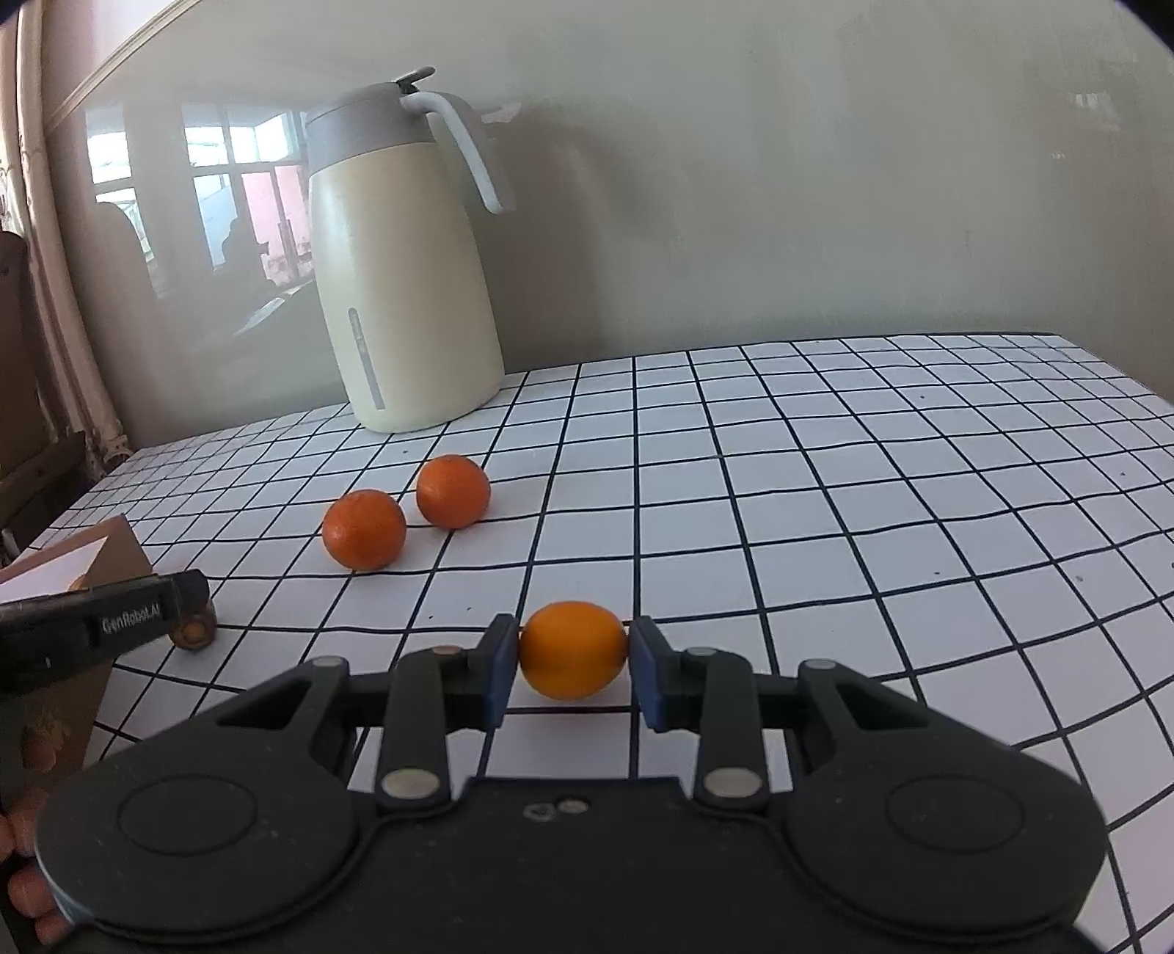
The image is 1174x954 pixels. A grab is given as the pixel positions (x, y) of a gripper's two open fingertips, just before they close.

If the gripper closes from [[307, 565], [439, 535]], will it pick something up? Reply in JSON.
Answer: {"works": true}

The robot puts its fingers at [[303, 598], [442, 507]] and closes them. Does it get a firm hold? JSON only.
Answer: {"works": false, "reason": "blocked"}

